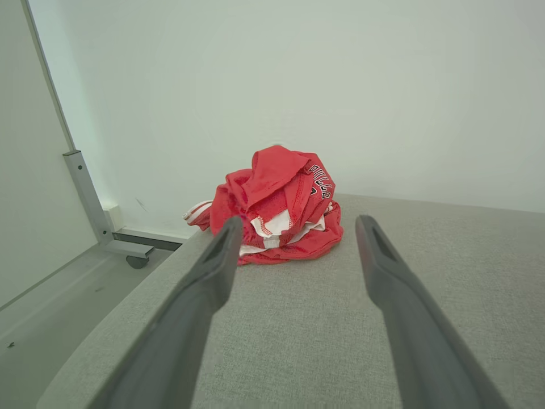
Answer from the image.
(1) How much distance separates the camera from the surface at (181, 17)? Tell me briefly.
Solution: Close to 68.4 cm.
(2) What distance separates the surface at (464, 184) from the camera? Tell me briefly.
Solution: 59.9 cm, roughly.
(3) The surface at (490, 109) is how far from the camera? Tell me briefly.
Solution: Its depth is about 53.0 cm.
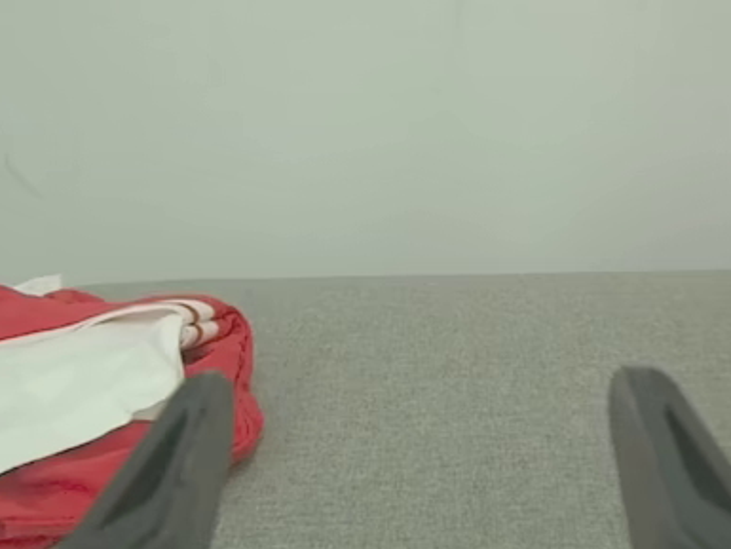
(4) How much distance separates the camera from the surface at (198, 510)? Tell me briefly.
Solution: Close to 9.0 cm.
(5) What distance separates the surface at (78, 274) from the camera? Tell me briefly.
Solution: 70.4 cm, roughly.
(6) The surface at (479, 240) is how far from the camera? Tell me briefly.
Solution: Its depth is about 67.4 cm.
